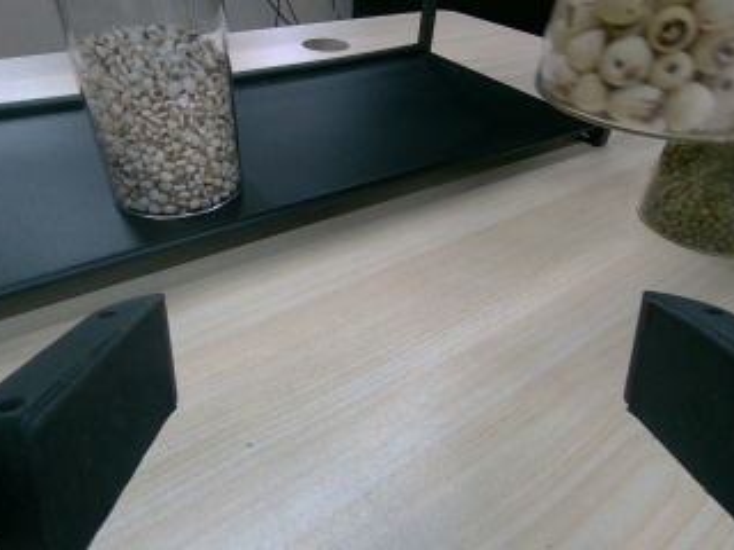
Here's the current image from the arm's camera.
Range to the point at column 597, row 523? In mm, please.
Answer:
Somewhere near 149 millimeters.
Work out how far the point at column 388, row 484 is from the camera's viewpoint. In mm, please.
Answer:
About 155 millimeters from the camera.
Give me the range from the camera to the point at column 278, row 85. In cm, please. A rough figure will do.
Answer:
40 centimeters or so.
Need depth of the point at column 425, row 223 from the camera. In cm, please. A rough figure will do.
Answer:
I'd estimate 27 centimeters.
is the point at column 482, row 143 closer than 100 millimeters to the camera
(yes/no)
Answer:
No.
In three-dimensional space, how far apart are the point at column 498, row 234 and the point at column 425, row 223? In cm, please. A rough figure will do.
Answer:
I'd say 4 centimeters.
